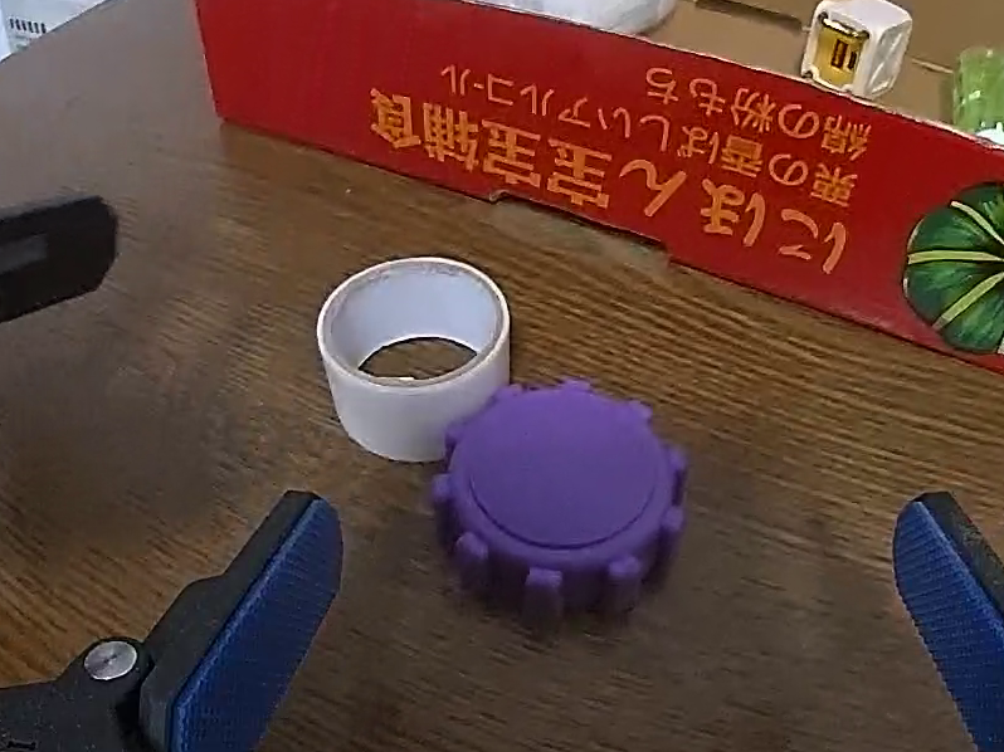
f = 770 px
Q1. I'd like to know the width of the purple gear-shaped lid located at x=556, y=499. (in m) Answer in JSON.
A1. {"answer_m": 0.050}

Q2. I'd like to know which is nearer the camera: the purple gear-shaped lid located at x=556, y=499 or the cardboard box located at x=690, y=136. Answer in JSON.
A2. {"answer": "purple gear-shaped lid"}

